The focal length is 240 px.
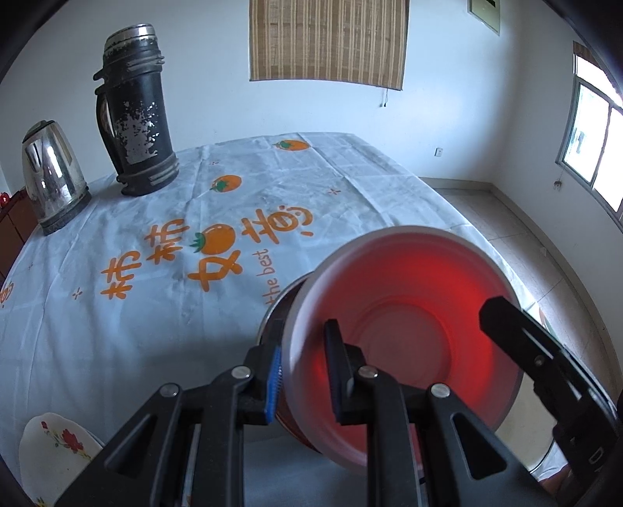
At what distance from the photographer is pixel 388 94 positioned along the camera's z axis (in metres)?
1.454

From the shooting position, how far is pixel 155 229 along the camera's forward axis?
11.18 inches

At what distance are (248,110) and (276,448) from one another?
1.749 meters

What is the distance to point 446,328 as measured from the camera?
0.126 metres

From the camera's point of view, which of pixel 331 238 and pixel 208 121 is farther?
pixel 208 121

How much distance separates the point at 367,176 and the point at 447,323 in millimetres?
344

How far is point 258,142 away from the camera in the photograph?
0.531 meters

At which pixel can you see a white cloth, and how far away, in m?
(156, 312), 0.197 m

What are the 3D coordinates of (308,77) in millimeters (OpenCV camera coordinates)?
(30, -1328, 1285)

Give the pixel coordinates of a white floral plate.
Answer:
[55,452]

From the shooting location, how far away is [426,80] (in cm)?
136.8

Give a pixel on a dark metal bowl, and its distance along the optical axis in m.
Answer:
[280,304], 0.143 m

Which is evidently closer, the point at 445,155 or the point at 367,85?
the point at 367,85

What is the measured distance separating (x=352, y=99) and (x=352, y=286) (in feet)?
6.117

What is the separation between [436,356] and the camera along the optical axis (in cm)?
12.4

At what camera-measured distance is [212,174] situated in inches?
15.84

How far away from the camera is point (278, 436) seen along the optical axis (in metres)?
0.135

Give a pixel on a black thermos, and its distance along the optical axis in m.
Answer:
(136,117), 0.262 m

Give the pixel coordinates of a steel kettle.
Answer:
(53, 176)

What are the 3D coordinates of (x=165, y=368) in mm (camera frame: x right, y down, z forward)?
(-116, 85, 161)

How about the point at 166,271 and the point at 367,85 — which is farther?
the point at 367,85

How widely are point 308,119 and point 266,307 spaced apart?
1.709 meters
